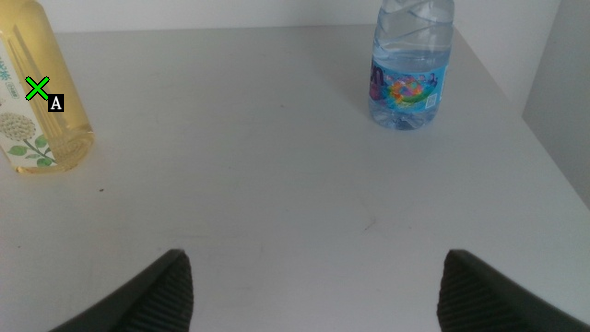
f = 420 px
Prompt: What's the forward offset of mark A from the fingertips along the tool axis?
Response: 8.6 inches

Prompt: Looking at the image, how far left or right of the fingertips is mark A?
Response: Left by 8.0 inches

